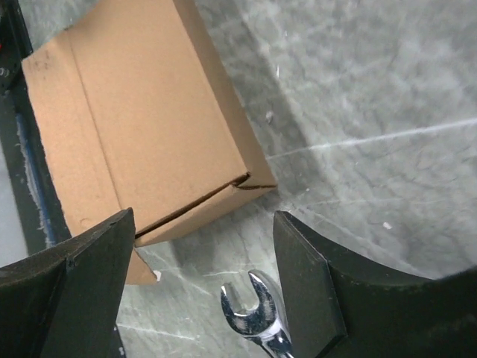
> Which way along the left-right axis of the frame is the steel wrench at (x=258, y=324) from the hand?
right
> Do the gripper's fingertips sit within 3.2 centimeters of the box at (x=152, y=149), measured in a straight line? True or false?
False
> Where is the steel wrench at (x=258, y=324) vertically in the frame compared to the box at (x=152, y=149), up or down?
down
